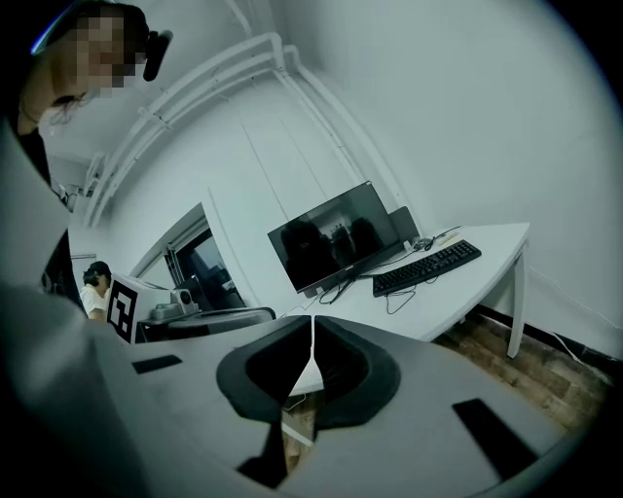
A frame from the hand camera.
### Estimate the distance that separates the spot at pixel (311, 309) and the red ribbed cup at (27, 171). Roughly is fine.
No red ribbed cup in view, so I can't say.

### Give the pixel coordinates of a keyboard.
(426, 268)

